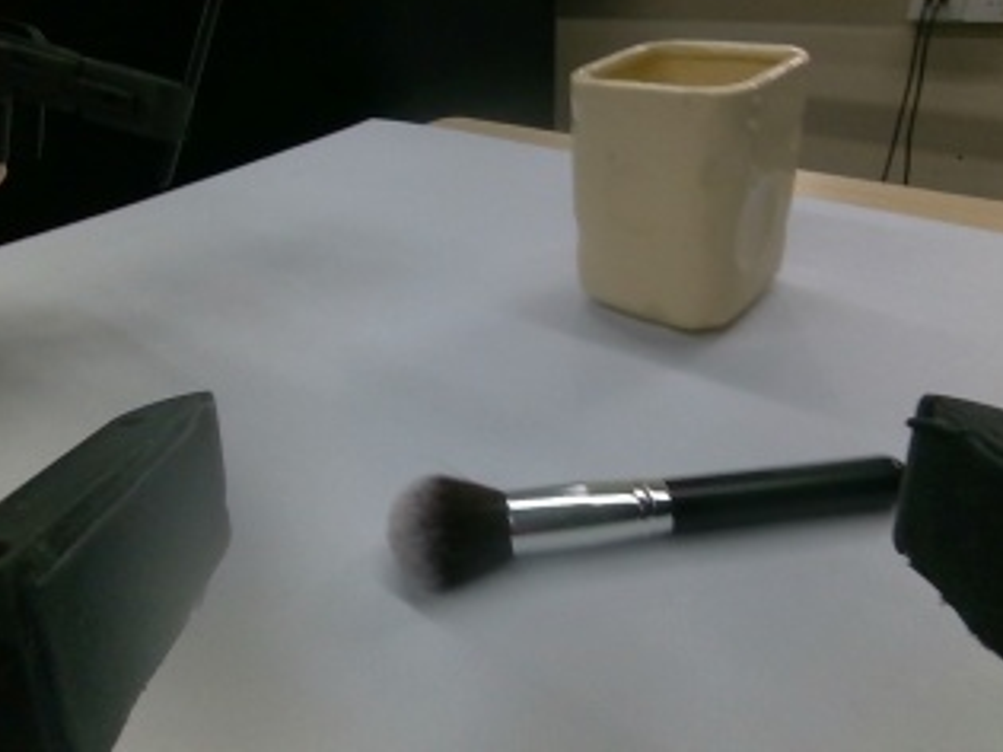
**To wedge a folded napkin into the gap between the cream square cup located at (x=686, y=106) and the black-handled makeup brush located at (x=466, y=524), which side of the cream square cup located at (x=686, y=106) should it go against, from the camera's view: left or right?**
left

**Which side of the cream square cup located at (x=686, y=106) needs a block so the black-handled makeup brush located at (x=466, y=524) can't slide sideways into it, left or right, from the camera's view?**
left

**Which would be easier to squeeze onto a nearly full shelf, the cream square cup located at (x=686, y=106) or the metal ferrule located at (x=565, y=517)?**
the metal ferrule

